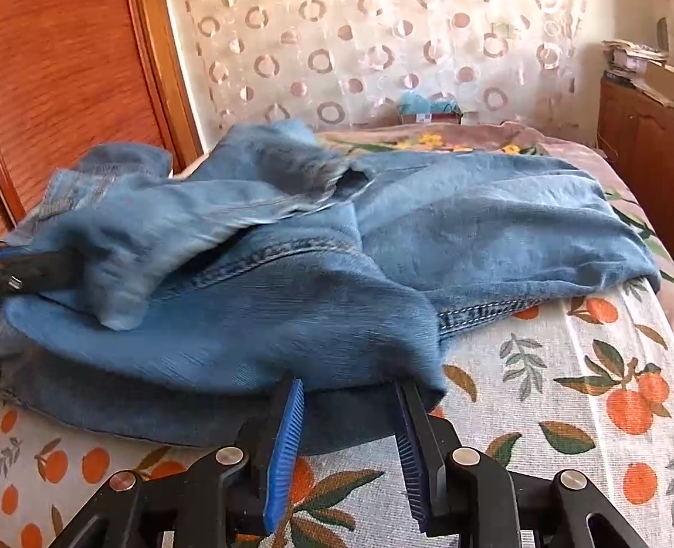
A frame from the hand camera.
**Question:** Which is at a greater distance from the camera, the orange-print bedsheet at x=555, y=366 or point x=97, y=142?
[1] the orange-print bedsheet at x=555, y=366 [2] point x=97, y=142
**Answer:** [2] point x=97, y=142

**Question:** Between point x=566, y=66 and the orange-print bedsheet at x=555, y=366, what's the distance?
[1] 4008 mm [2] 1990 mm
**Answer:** [2] 1990 mm

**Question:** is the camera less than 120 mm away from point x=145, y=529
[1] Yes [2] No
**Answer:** [1] Yes

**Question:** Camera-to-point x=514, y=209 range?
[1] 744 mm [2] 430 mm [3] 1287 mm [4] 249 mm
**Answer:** [4] 249 mm

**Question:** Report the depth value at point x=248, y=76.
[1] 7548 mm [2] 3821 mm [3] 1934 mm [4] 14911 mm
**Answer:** [3] 1934 mm

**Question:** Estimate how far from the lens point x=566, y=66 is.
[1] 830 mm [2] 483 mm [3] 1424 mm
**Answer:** [3] 1424 mm

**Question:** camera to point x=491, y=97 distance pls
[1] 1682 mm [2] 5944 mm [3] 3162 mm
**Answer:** [1] 1682 mm

